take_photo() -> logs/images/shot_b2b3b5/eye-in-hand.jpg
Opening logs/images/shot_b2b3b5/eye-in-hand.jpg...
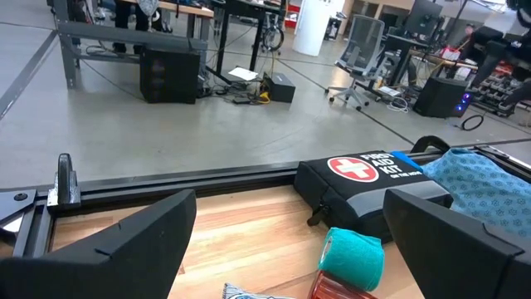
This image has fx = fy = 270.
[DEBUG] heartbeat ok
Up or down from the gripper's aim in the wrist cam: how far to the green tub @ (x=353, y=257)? Estimate: 124 mm down.
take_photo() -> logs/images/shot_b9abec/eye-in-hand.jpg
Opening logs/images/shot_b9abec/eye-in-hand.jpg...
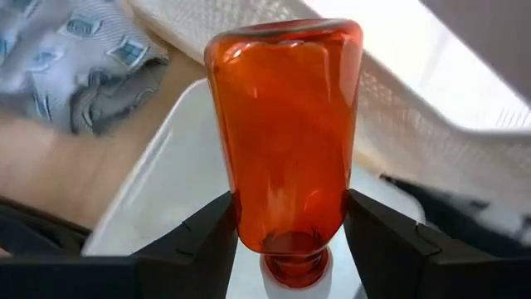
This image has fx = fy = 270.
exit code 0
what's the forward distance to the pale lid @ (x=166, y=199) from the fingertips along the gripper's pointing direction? Roughly 100 mm.
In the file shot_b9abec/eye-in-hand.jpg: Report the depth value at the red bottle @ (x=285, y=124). I'd say 78 mm.
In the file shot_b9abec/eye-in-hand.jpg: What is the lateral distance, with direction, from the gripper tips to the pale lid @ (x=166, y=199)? Just about 95 mm to the left.
